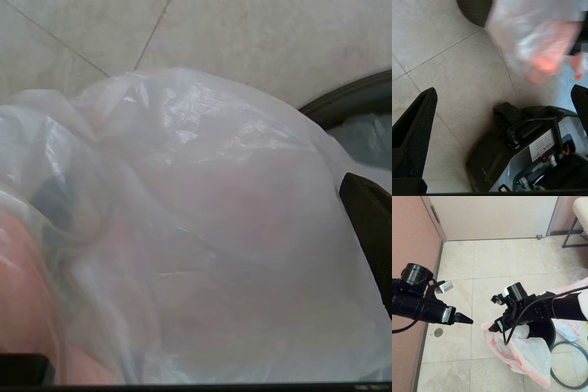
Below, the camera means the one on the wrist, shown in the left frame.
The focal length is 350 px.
camera depth of the spot at [353, 51] ... 374 mm
the spot at [12, 49] distance to camera ... 525 mm
nearer the camera, the spot at [336, 77] or the spot at [27, 25] ... The spot at [336, 77]
the spot at [259, 51] depth from viewpoint ... 405 mm
the spot at [209, 21] range from camera ... 412 mm
the spot at [353, 51] ↔ the spot at [209, 21] distance ... 163 mm
range the spot at [234, 19] to the spot at [259, 51] ... 46 mm
